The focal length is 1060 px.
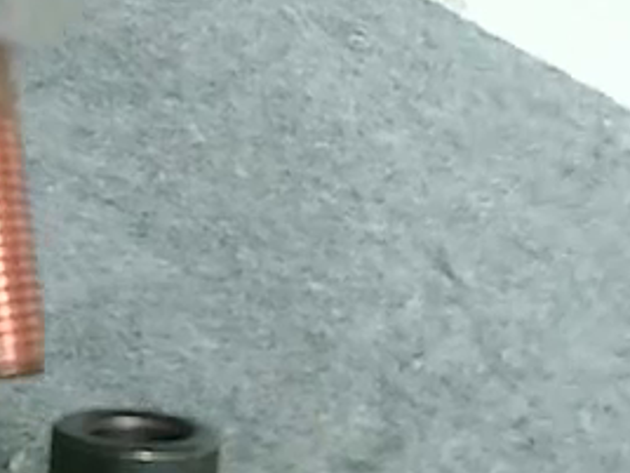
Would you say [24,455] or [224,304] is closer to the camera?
[24,455]

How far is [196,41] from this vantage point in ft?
1.287

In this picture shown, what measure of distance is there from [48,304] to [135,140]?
83 millimetres

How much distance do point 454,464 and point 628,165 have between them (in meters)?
0.189

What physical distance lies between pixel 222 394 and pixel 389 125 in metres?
0.156

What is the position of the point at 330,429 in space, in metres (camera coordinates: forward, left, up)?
(0.267, -0.004, -0.049)

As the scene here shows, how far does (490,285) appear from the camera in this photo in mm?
335

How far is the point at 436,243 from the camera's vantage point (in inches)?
13.50

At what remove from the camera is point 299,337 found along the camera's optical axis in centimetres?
28.9

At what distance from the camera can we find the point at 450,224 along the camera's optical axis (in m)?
0.354

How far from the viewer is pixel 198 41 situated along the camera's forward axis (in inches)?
15.47

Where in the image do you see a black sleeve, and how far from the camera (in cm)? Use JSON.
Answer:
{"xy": [132, 467], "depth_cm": 10.8}

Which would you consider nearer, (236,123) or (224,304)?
(224,304)

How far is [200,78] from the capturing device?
373 millimetres

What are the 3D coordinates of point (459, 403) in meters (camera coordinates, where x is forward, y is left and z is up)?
(0.290, -0.039, -0.045)

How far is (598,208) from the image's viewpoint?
39.1cm

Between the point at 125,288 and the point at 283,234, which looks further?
the point at 283,234

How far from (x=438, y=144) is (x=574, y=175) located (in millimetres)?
53
